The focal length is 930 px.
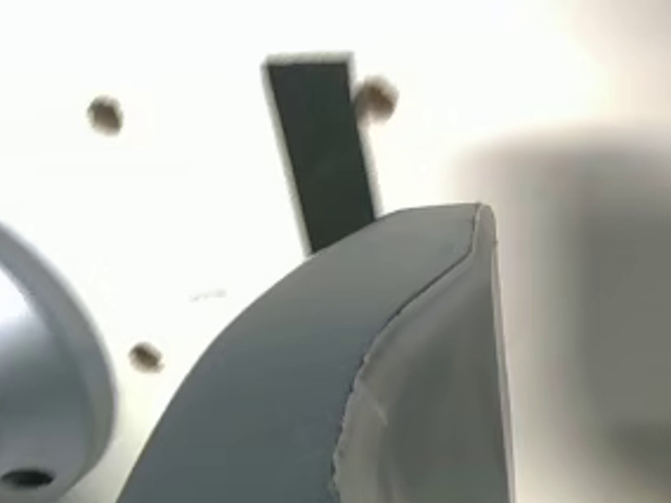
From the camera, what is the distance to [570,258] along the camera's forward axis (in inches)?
7.76

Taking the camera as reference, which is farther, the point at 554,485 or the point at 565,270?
the point at 554,485

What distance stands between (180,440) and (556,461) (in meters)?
0.158

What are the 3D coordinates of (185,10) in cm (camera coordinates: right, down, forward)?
(-3.0, -5.0, 20.0)

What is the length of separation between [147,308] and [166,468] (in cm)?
16.2

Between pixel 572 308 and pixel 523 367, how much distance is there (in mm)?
21

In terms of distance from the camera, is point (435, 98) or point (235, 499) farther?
point (435, 98)

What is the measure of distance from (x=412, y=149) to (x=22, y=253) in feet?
0.350

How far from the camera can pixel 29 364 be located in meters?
0.245

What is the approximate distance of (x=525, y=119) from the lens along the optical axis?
0.186 meters

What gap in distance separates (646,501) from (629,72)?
0.364 feet

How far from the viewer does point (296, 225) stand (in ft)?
0.711

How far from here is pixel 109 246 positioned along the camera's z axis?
238 millimetres

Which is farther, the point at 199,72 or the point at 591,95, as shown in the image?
the point at 199,72

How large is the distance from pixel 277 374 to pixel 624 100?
0.113 metres

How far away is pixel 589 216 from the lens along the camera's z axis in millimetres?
191

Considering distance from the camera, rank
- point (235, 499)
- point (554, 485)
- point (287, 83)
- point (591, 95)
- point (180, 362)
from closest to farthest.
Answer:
point (235, 499) → point (591, 95) → point (287, 83) → point (554, 485) → point (180, 362)

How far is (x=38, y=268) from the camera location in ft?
0.805

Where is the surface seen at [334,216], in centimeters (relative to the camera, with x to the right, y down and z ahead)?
(0.0, -0.8, 21.2)

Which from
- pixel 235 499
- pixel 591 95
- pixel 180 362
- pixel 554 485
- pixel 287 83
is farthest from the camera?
pixel 180 362

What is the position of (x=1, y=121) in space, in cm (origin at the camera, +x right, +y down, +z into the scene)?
(-7.6, -3.0, 23.0)

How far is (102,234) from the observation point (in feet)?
0.777

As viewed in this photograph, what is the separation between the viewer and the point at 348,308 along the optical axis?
0.323ft
